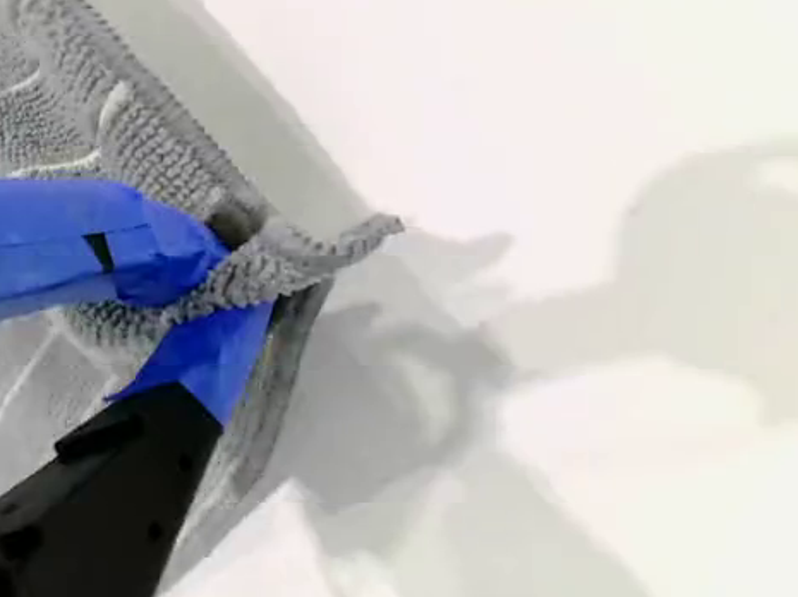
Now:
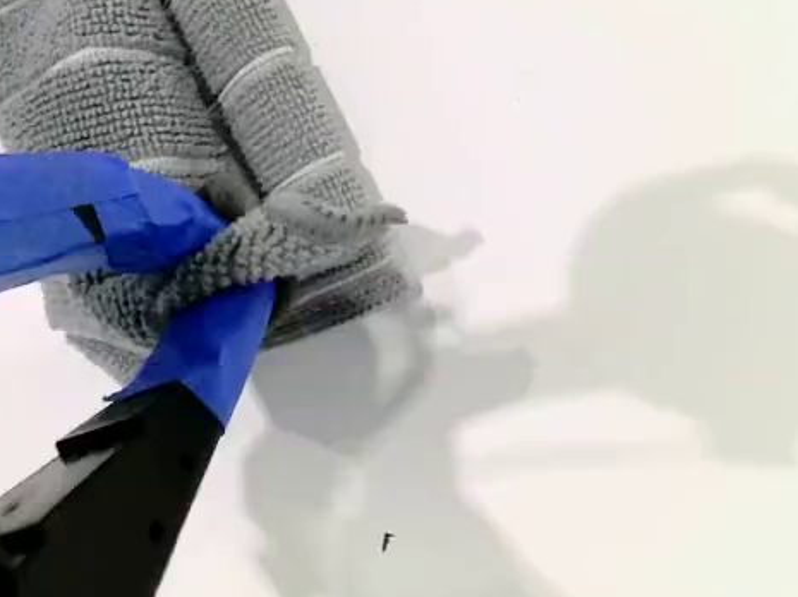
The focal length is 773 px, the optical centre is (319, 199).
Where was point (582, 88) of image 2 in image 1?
[500, 303]
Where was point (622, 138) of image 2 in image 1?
[540, 339]
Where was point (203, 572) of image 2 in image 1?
out of view
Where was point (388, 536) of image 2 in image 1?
out of view
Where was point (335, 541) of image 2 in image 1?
out of view
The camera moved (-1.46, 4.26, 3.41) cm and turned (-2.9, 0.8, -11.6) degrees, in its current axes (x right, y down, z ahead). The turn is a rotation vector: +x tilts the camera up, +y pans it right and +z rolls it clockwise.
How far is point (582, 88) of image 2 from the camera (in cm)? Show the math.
Same point in image 1: (500, 303)
Lens distortion: small
Corrected for the turn = (500, 303) rotated by (2.9, -0.8, 11.6) degrees = (467, 296)
Parallax in y = 296 − 88 = 208 px
Pixels from centre = 296 − 199 = 97 px
Depth = (focal length × move down − pixels from centre × move ahead) / parallax = (773 × 4.26 − 97 × 3.41) / 208 = (3292.98 − 330.77) / 208 = 2962.21 / 208 = 14.2 cm
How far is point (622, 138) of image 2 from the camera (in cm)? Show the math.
Same point in image 1: (540, 339)
Lens distortion: small
Corrected for the turn = (540, 339) rotated by (2.9, -0.8, 11.6) degrees = (498, 339)
Parallax in y = 339 − 138 = 201 px
Pixels from centre = 339 − 199 = 140 px
Depth = (focal length × move down − pixels from centre × move ahead) / parallax = (773 × 4.26 − 140 × 3.41) / 201 = (3292.98 − 477.4) / 201 = 2815.58 / 201 = 14.0 cm
